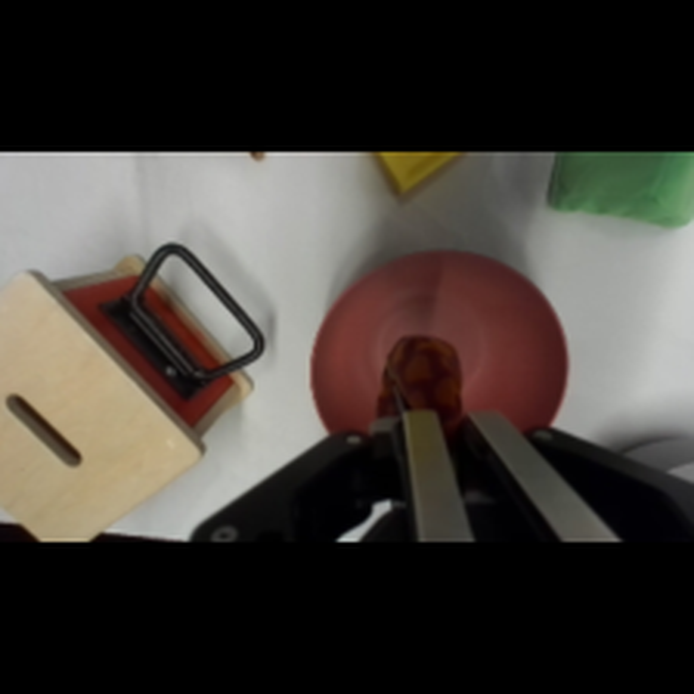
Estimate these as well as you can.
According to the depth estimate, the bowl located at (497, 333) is 29 centimetres from the camera.
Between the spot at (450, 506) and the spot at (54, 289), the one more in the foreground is the spot at (450, 506).
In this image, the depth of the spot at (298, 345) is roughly 32 centimetres.
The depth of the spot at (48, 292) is 22 centimetres.
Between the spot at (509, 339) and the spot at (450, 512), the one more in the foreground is the spot at (450, 512).
